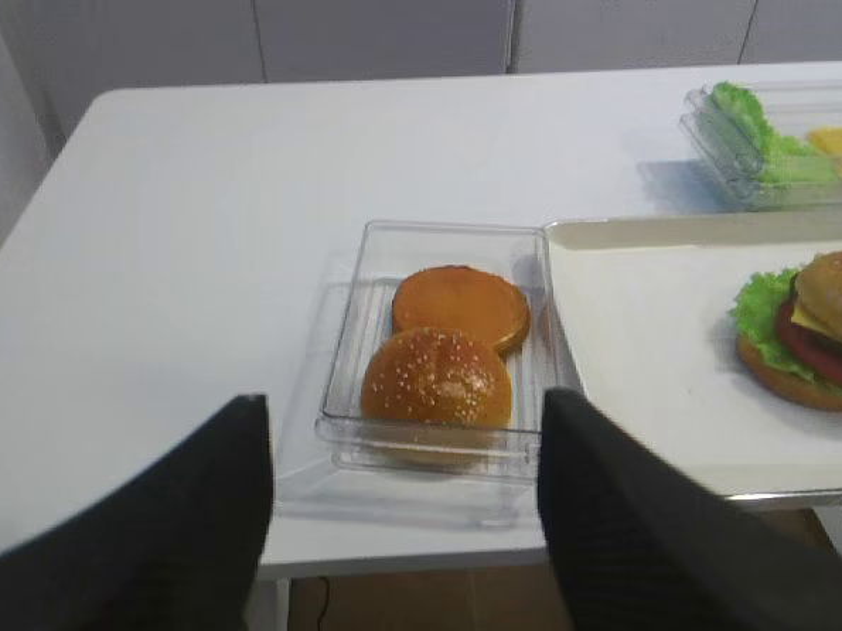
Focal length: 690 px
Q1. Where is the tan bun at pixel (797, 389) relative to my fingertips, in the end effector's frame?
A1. right by 24.4 centimeters, down by 13.2 centimeters, forward by 27.3 centimeters

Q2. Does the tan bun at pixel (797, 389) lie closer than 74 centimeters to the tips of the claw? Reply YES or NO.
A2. YES

